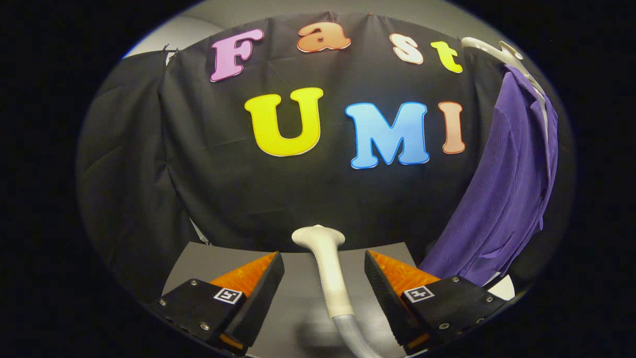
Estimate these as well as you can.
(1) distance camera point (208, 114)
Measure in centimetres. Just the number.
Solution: 55.5
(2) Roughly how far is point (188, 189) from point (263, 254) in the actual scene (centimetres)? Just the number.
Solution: 61.5
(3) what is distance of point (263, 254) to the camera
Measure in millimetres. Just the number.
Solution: 317
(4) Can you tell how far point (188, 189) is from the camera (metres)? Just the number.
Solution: 0.648
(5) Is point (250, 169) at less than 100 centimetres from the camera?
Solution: yes
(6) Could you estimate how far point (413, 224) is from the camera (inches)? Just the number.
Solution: 33.8
